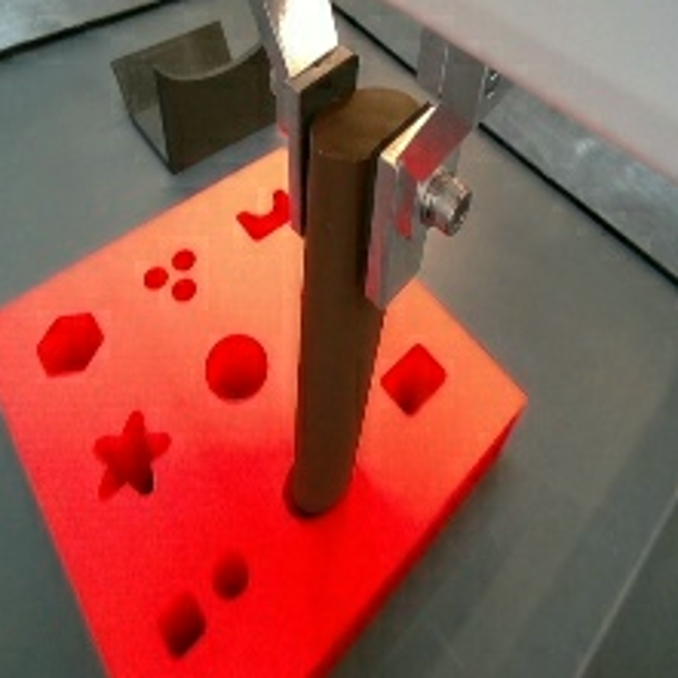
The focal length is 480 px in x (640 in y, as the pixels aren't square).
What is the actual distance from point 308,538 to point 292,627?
3.1 cm

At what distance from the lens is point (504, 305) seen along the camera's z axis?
0.382 m

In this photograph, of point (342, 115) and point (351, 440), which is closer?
point (342, 115)

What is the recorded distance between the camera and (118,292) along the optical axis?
0.287 m

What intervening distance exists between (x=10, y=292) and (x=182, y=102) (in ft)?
0.569

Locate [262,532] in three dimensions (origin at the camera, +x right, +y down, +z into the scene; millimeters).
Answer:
(-36, 69, 226)

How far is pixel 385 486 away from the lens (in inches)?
9.60

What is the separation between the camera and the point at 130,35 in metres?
0.535

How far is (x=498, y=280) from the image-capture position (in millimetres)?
396

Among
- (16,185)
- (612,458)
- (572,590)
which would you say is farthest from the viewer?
(16,185)

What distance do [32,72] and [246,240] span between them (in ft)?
1.125

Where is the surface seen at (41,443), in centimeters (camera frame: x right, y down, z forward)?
(-15.0, 3.9, 23.5)

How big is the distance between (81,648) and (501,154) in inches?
18.15

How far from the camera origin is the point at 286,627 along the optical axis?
20.7 centimetres

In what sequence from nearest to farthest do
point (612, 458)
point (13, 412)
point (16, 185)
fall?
1. point (13, 412)
2. point (612, 458)
3. point (16, 185)

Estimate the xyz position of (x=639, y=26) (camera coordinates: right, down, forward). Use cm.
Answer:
(3.7, -2.9, 6.0)

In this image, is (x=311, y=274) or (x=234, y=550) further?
(x=234, y=550)

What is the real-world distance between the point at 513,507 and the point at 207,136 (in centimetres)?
33.9

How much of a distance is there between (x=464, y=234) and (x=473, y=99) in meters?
0.326

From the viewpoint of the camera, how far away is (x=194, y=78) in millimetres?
393

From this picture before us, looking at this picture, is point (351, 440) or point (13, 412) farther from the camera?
point (13, 412)

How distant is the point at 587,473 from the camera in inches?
12.43

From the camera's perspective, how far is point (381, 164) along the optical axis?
0.115 meters
